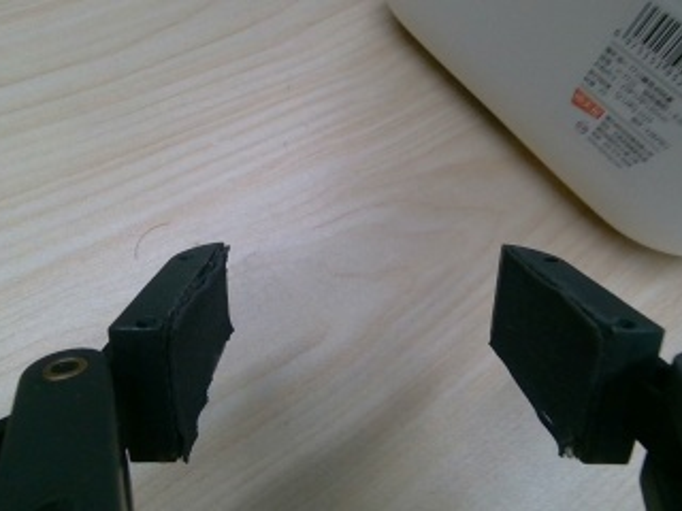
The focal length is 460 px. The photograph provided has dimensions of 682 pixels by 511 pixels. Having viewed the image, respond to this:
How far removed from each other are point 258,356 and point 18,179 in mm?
97

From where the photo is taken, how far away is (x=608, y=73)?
11.7 centimetres

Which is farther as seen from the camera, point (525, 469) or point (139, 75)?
point (139, 75)

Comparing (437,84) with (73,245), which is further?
(437,84)

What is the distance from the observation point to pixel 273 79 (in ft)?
0.566

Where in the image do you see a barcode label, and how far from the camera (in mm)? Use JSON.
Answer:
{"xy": [661, 86], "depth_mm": 108}

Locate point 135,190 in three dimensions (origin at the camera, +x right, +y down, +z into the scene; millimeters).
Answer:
(-65, -21, 144)

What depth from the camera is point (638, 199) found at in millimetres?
129

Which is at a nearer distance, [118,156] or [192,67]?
[118,156]

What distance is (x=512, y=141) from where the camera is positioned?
168mm

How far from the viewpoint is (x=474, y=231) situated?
14.9 centimetres

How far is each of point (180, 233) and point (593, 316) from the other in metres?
0.111

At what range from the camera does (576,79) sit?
0.409ft

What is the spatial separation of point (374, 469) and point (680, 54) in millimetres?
116

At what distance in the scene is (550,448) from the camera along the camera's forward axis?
12.0 cm

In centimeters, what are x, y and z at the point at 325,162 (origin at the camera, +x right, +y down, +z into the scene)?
(-0.6, -3.1, 15.6)

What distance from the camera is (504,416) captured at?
0.402 ft
